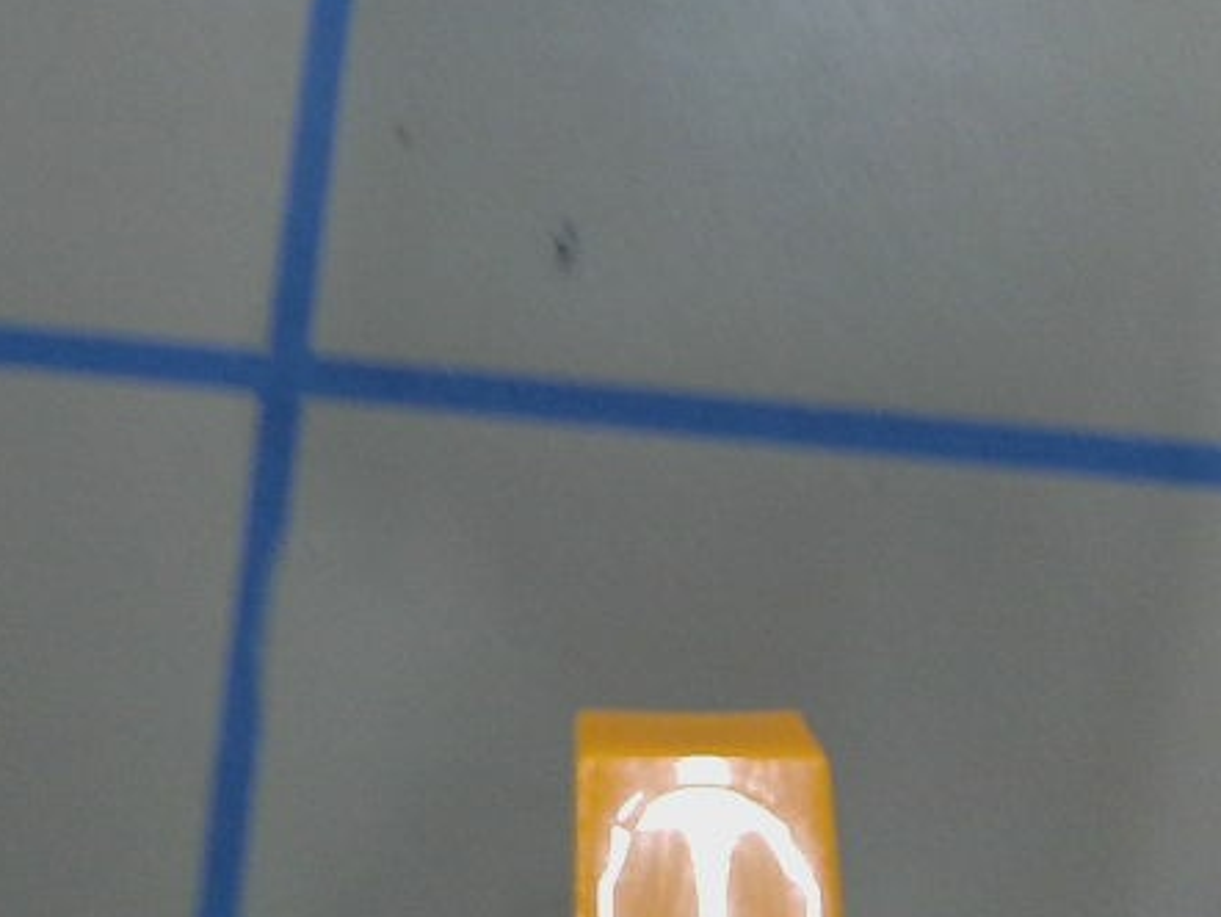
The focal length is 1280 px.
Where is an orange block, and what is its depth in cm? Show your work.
Position in the image: (708, 882)
Endpoints: (575, 881), (838, 881)
Size in the image = 838 - 575 = 263 px
True size ≈ 3.0 cm
Depth = focal length × true size / size in the image = 1280 × 3.0 / 263 = 14.6 cm
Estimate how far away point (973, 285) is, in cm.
29.1
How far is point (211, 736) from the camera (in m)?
0.284
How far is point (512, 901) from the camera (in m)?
0.277
